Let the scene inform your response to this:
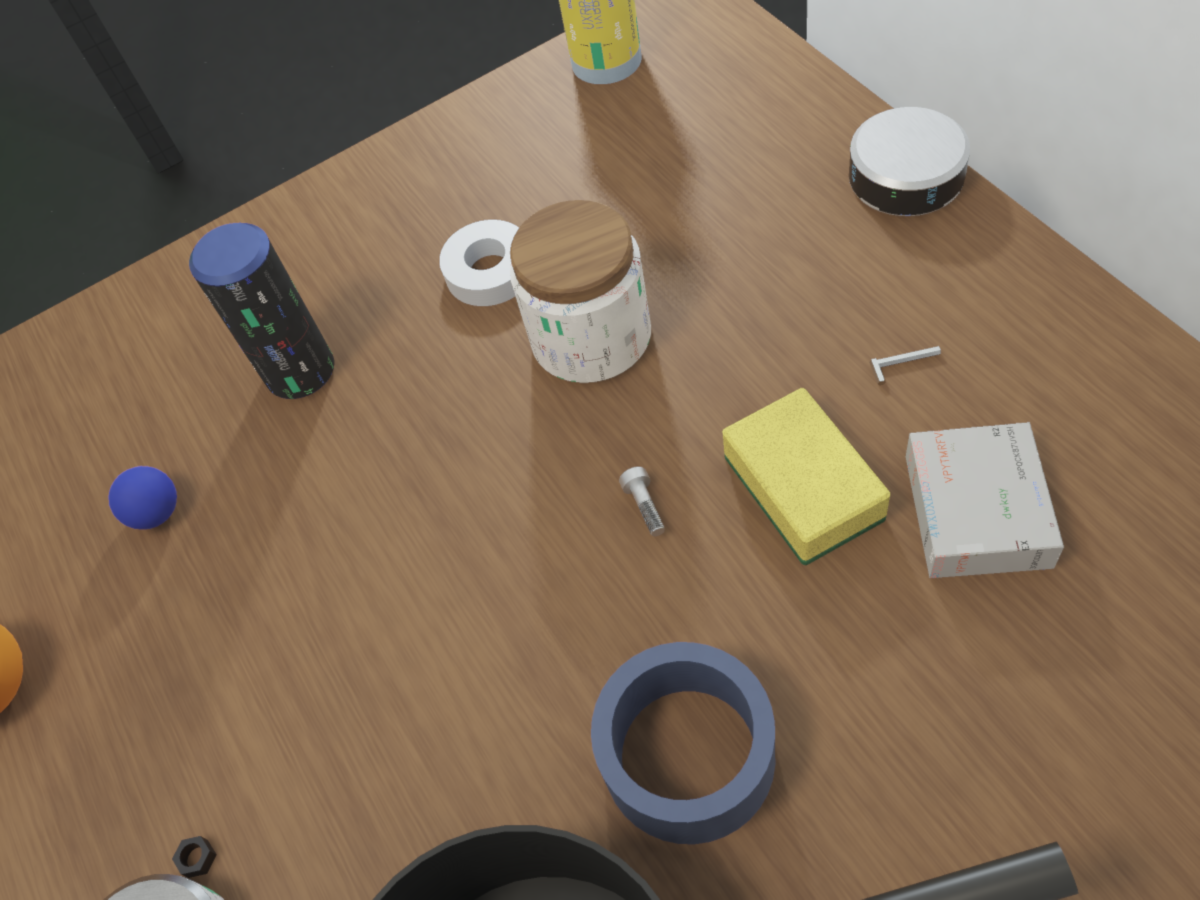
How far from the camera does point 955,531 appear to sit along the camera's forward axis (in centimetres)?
66.0

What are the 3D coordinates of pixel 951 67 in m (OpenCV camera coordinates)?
(0.319, -0.347, 1.022)

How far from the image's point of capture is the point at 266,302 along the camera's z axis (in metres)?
0.731

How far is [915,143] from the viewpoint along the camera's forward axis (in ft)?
2.694

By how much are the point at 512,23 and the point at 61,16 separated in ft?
2.907

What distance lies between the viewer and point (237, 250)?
2.347ft

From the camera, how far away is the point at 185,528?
0.770 m

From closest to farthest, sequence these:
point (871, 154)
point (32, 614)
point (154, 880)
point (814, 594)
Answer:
point (154, 880), point (814, 594), point (32, 614), point (871, 154)

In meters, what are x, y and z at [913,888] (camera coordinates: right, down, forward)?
(0.135, 0.189, 0.486)

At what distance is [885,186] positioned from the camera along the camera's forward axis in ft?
2.654

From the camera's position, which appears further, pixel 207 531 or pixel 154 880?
pixel 207 531

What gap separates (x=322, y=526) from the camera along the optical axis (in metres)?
0.756

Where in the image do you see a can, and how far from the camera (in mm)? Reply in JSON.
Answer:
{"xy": [908, 161], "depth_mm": 813}

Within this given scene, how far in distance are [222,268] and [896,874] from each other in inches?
20.93

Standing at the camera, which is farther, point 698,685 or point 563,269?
point 563,269

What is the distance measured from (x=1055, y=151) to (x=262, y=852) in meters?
0.824

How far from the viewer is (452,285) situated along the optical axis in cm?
83.5

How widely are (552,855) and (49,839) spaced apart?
31.6 centimetres

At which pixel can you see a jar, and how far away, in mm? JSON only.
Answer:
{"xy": [580, 290], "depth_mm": 707}
